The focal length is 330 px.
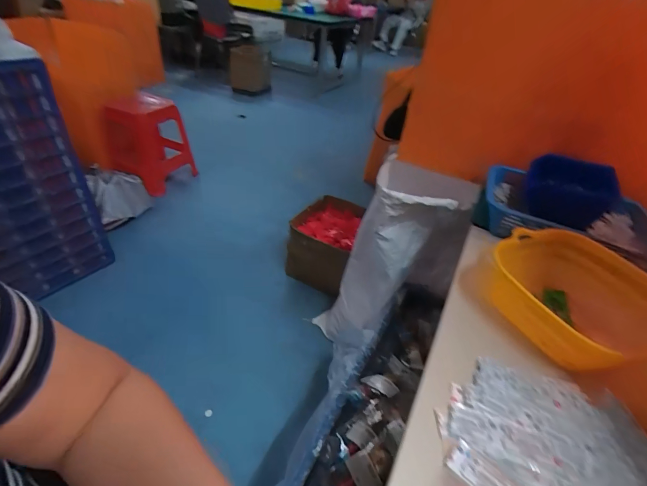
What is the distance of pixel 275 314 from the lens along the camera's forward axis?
5.644ft

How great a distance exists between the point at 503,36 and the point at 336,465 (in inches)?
45.11

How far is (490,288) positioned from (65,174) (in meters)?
1.340

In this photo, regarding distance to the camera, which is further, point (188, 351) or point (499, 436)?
point (188, 351)

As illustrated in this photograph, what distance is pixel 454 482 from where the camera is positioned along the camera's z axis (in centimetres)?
30.2

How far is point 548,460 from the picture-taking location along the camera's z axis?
1.020 ft

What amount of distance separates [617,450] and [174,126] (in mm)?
2064

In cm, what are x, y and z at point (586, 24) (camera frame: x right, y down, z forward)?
(68.0, -56.4, 86.5)

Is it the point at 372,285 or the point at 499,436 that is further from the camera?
the point at 372,285

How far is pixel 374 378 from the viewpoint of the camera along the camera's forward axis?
0.724 meters

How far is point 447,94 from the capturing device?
115.9 cm

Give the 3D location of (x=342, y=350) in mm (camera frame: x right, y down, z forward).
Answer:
(56, 311, 965)

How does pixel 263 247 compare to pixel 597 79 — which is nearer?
pixel 597 79

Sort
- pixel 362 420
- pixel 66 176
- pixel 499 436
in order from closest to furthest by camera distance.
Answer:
pixel 499 436
pixel 362 420
pixel 66 176

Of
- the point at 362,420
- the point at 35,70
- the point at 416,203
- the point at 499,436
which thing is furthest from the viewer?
the point at 35,70

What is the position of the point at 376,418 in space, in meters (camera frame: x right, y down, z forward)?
(0.102, 0.338, 0.645)

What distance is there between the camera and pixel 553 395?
35.4 centimetres

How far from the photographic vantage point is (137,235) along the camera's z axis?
5.462ft

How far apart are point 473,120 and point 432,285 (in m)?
0.705

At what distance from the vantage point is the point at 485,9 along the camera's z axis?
2.777 feet

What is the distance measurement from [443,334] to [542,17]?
909mm

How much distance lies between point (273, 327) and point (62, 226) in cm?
99.2

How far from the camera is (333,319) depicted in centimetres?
122.8
